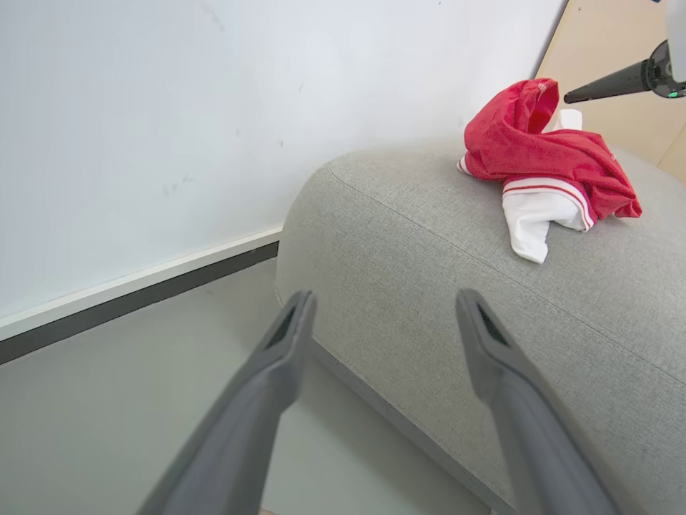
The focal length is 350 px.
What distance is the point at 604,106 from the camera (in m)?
1.206

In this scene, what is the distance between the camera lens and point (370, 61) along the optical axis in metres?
0.714

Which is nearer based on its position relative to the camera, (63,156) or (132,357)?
(63,156)

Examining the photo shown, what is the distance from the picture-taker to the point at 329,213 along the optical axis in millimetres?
418

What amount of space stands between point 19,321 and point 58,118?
0.266m

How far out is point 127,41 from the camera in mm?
420

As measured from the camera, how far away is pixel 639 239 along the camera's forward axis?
365 millimetres

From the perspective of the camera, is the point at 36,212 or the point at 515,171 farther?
the point at 36,212

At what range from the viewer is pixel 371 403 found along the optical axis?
465mm

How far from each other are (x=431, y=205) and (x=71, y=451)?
20.06 inches

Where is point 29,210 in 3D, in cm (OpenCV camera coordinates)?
(-36.8, -5.5, 43.3)

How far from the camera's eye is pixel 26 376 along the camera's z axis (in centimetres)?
47.9

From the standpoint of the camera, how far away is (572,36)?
1.215 m

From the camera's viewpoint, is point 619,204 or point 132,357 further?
point 132,357

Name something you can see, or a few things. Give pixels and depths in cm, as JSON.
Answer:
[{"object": "grey seat", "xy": [563, 315], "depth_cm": 29.3}]

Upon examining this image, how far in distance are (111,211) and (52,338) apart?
20.8 cm

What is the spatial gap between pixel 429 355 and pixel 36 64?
50.4cm

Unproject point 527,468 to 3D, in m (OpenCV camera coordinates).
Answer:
(0.034, 0.039, 0.059)
